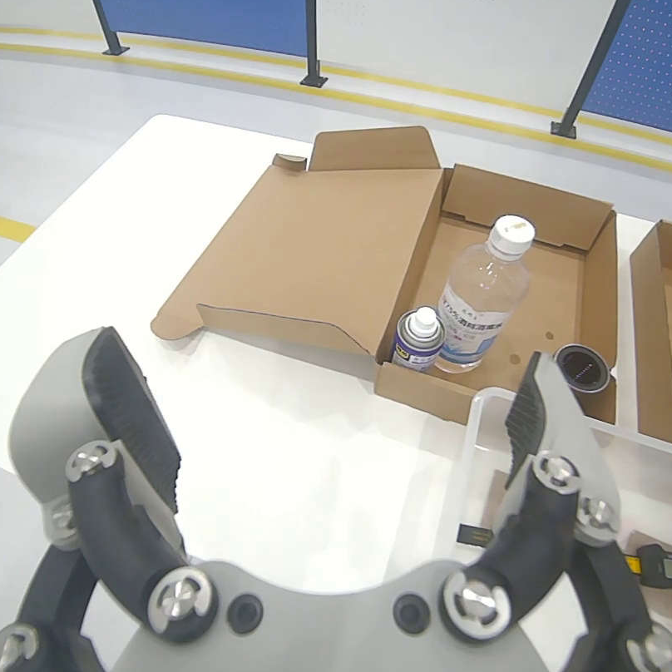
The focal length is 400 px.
| required jaw opening for the small spray can | 4.1 cm |
| the small spray can depth (from camera) | 33.9 cm |
